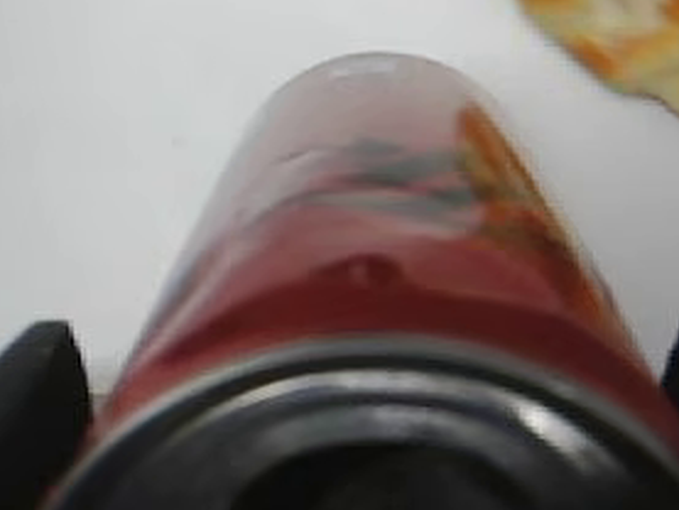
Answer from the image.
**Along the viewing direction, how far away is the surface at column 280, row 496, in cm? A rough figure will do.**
About 8 cm.

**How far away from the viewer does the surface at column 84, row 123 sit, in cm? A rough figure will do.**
Roughly 30 cm from the viewpoint.

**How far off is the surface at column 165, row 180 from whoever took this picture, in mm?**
294 mm or so.

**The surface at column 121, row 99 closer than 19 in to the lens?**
Yes.

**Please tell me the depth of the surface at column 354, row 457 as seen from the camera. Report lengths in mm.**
The depth is 83 mm.

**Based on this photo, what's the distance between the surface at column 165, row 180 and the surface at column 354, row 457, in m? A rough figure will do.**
I get 0.22 m.

